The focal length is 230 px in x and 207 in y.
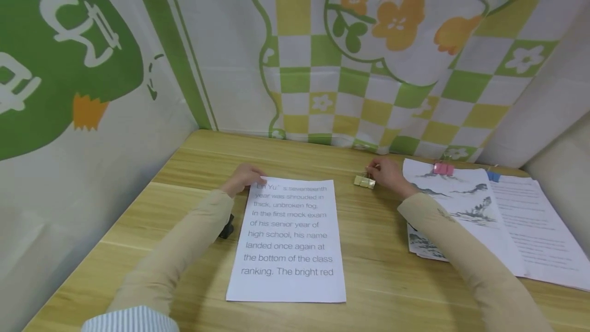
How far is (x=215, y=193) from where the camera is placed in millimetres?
402

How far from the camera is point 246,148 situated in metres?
0.678

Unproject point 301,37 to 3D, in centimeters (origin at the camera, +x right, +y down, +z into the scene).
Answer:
(-0.1, -30.6, 48.6)

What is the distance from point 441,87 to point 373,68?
0.172 meters

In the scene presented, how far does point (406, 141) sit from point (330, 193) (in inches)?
12.27

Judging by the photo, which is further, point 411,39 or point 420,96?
point 420,96

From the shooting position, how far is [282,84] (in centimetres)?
57.7

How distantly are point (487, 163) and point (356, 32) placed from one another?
0.564m

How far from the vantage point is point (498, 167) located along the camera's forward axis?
639mm

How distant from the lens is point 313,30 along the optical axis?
0.484 metres

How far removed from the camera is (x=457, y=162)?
2.115 feet

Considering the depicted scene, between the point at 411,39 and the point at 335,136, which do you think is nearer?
the point at 411,39

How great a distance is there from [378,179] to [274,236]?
27.2cm

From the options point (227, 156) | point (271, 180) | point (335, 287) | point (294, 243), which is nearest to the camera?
point (335, 287)

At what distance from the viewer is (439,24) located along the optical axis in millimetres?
400

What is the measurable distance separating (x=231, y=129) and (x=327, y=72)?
0.354 metres

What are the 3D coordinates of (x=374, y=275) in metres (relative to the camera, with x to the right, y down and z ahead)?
(0.141, 0.237, 0.438)

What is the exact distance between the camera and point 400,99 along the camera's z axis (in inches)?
20.78

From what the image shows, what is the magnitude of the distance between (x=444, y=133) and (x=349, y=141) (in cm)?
24.9

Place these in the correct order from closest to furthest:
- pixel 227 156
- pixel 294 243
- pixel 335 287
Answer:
1. pixel 335 287
2. pixel 294 243
3. pixel 227 156

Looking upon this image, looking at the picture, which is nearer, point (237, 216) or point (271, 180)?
point (237, 216)

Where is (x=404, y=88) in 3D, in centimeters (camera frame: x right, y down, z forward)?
(22.7, -19.1, 50.2)

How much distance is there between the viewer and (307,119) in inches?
25.20
